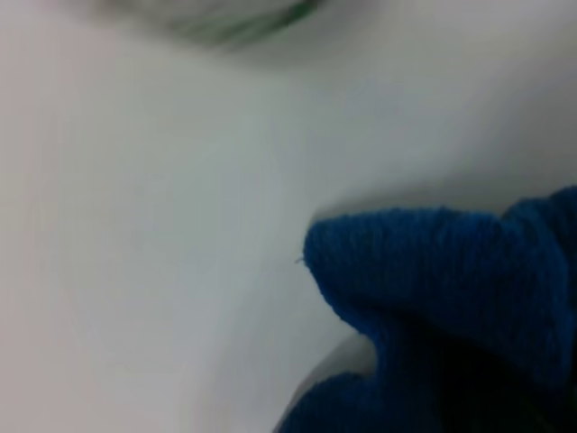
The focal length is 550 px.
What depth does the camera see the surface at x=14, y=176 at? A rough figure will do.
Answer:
14 centimetres
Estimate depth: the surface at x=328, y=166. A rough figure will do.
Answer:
12 centimetres
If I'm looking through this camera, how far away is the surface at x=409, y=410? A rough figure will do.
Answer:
12 centimetres
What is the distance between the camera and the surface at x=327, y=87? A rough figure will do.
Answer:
12 centimetres
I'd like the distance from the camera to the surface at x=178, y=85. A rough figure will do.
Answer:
13 centimetres
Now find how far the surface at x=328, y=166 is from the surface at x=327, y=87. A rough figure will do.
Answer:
2 centimetres
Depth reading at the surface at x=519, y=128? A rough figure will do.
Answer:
12 centimetres
